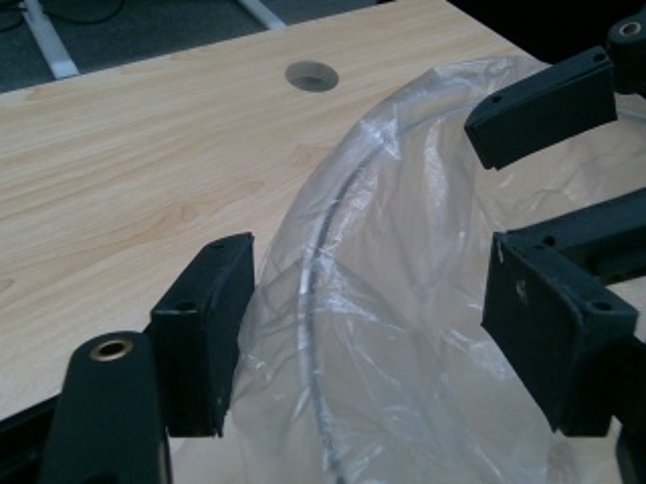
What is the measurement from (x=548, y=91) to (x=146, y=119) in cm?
30.5

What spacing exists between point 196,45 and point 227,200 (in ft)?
4.863

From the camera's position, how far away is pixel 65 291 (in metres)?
0.250

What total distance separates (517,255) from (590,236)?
0.048 ft

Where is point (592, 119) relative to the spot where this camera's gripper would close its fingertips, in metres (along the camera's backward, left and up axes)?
(-0.012, -0.067, 0.043)

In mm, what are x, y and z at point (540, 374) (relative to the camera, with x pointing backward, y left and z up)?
(-77, -39, -24)

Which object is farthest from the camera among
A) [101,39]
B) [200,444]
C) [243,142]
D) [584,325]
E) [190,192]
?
[101,39]

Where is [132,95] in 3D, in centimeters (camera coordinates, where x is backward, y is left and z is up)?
(-35.9, 15.5, 11.9)

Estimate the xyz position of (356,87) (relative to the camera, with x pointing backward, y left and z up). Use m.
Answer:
(-0.406, -0.031, 0.143)

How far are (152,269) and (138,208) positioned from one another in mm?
50

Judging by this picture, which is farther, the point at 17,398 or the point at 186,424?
the point at 17,398

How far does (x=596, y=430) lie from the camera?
0.234 feet

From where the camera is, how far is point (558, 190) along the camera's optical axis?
161mm

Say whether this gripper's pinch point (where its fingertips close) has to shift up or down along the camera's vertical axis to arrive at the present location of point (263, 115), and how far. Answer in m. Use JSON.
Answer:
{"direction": "up", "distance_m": 0.112}

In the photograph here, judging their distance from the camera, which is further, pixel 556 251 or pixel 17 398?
pixel 17 398

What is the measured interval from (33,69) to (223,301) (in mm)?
1654

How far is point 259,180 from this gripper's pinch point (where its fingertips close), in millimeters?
220

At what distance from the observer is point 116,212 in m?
0.286

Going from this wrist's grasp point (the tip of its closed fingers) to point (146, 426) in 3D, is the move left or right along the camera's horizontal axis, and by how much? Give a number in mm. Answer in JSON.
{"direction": "left", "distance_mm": 33}

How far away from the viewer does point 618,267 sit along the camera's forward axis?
8.5 centimetres

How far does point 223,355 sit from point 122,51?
1.689 meters

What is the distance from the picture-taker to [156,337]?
0.231ft

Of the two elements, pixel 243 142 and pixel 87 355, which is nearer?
pixel 87 355

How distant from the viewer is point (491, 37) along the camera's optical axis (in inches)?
19.75

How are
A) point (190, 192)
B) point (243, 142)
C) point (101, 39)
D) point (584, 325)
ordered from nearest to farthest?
1. point (584, 325)
2. point (190, 192)
3. point (243, 142)
4. point (101, 39)

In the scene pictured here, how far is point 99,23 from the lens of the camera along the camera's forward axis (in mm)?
1569

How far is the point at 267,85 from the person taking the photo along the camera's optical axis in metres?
0.389
